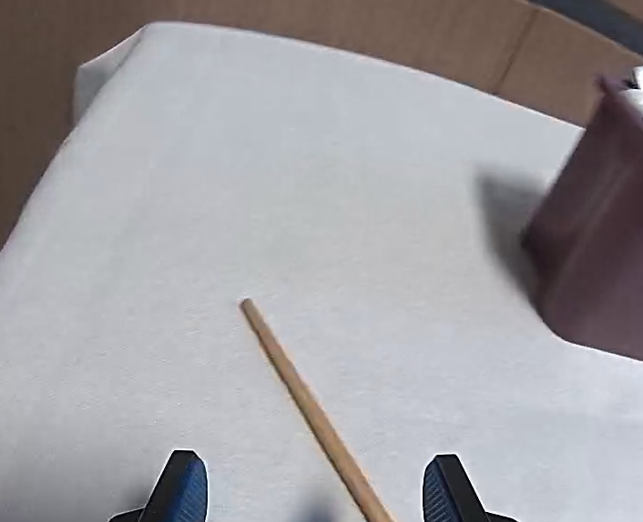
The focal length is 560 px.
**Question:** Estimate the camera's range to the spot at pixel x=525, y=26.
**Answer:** The camera is separated from the spot at pixel x=525, y=26 by 0.383 m.

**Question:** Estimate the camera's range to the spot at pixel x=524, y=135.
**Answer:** The camera is separated from the spot at pixel x=524, y=135 by 0.394 m.

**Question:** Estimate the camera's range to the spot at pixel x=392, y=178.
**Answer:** The camera is separated from the spot at pixel x=392, y=178 by 0.303 m.

